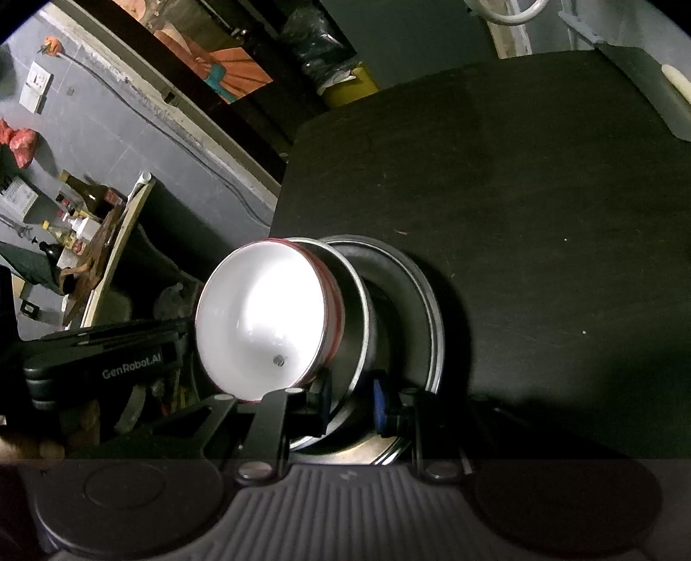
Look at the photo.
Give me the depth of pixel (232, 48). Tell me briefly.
About 40.3 inches.
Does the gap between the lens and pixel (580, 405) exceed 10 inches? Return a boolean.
false
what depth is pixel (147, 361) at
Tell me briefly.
Looks like 5.0 inches.
